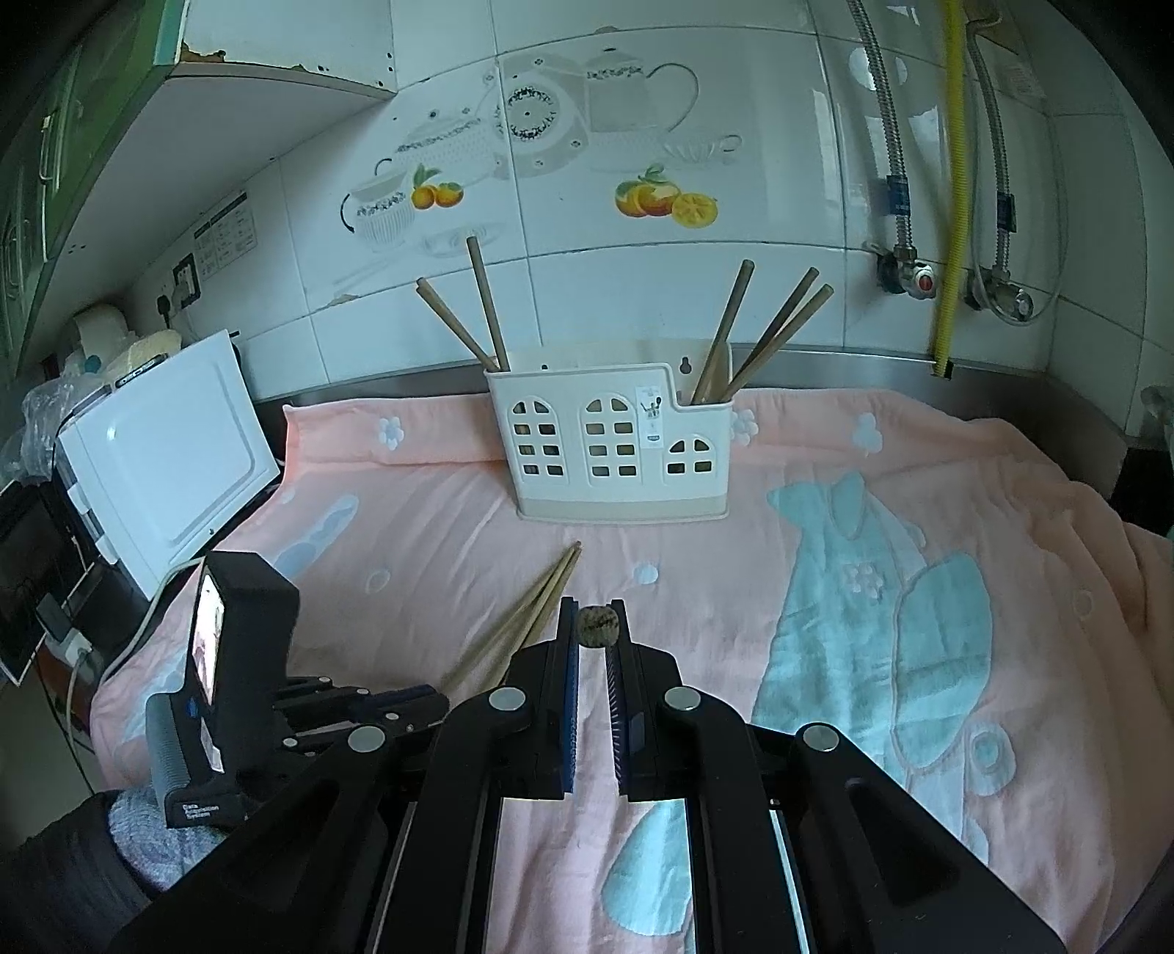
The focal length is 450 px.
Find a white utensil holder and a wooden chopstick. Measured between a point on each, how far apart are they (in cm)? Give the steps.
White utensil holder: at (601, 435), depth ≈ 35.0 cm
Wooden chopstick: at (425, 289), depth ≈ 29.1 cm
Gap across the image ≈ 16.6 cm
Depth gap = 35.0 - 29.1 = 5.9 cm
Straight-line distance = √(gap across the image² + depth gap²) = √(16.6² + 5.9²) = 17.6 cm
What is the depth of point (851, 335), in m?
0.396
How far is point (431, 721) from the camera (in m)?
0.231
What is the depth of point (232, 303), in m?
0.504
